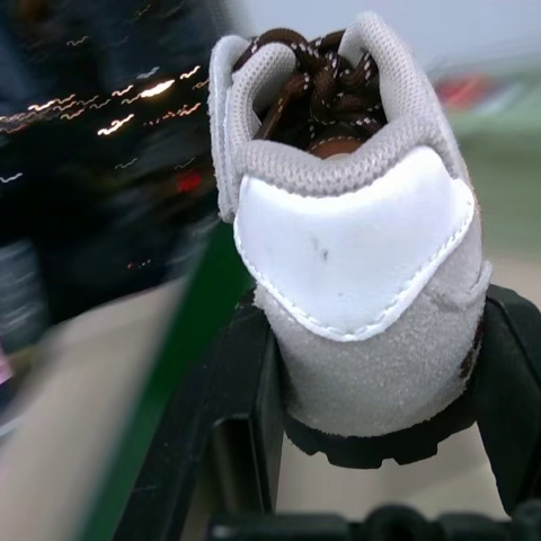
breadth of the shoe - 3.8 cm
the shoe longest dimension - 8.7 cm
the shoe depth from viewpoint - 6.4 cm
